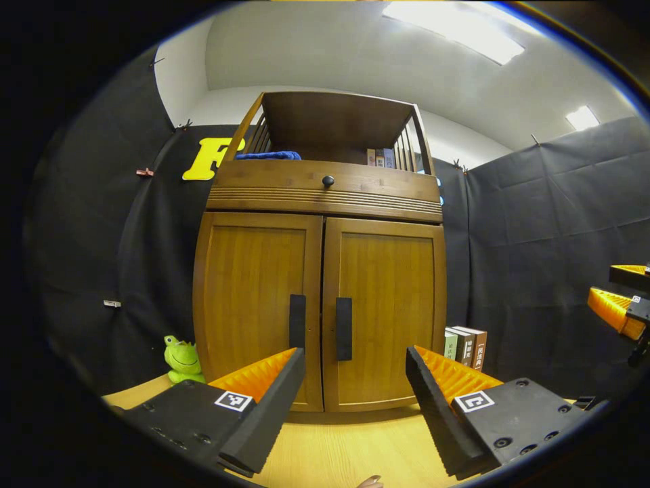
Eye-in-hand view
In this image, is the point at (493,260) over 1.7 meters away from the camera? (Y/N)
N
Does the point at (331,270) or the point at (371,152) sit farther from the camera?
Probably the point at (371,152).
The point at (176,314) to the point at (331,270), how far?
It comes to 0.827 meters.
Distance of the point at (350,114) from the lens?
0.745 meters.
camera to the point at (469,288) distance pls
1.075 meters from the camera.
What's the camera's distance to the point at (176,314)?
The depth is 0.767 meters.
If you measured straight from the point at (335,329) to the point at (469,288) with a ruler, what would you get?
Roughly 1.102 meters.
